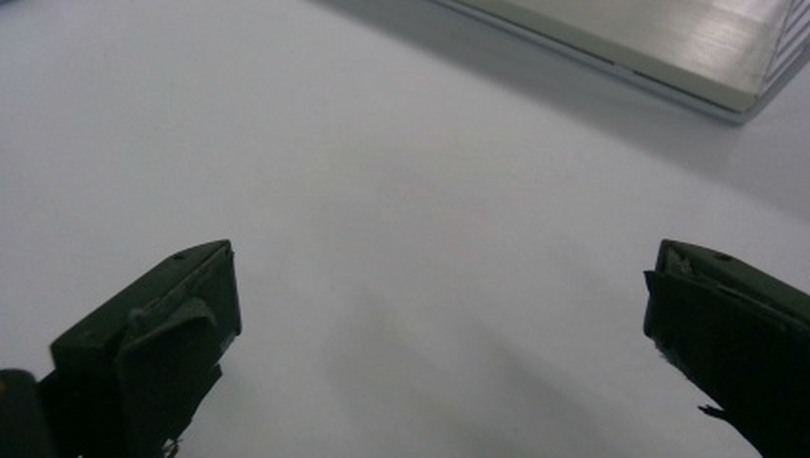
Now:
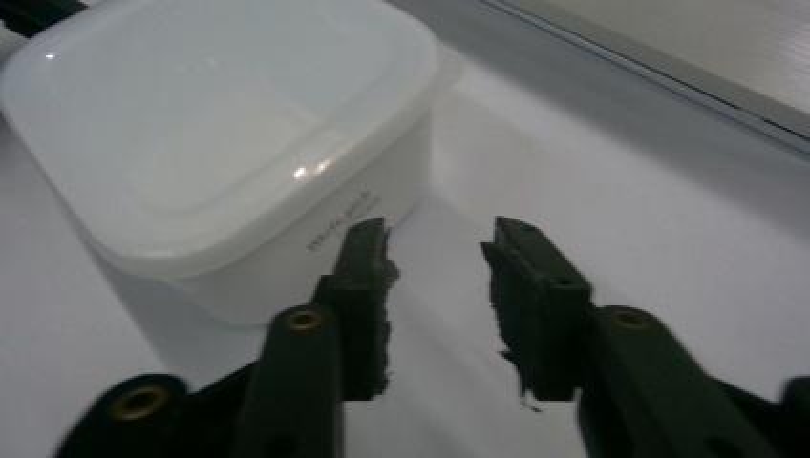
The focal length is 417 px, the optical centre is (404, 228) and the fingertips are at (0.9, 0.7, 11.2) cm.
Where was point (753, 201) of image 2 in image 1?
[635, 136]
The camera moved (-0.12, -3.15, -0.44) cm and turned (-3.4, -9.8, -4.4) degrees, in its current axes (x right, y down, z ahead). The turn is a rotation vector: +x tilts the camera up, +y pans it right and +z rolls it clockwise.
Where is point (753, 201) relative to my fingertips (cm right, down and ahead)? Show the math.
In image 1: (635, 136)
Lens distortion: small
Without the rotation = (635, 136) rotated by (3.4, 9.8, 4.4) degrees = (752, 120)
Disparity in y = 120 - 201 = -81 px
Pixels from centre = 120 - 228 = -108 px
Depth = (focal length * move down - pixels from centre * move ahead) / disparity = (417 * (-3.15) - (-108) * (-0.44)) / (-81) = (-1313.55 - 47.52) / (-81) = -1361.07 / (-81) = 16.8 cm
Right of the camera = (x - centre x) * depth / focal length = (753 - 404) * 16.8 / 417 = 14.1 cm
Down from the camera = (y - centre y) * depth / focal length = (201 - 228) * 16.8 / 417 = -1.1 cm
From the fingertips = (right, down, depth) - fingertips = (14.1, -1.1, 16.8) - (0.9, 0.7, 11.2) = (13.2, -1.8, 5.6) cm
Between the fingers? no
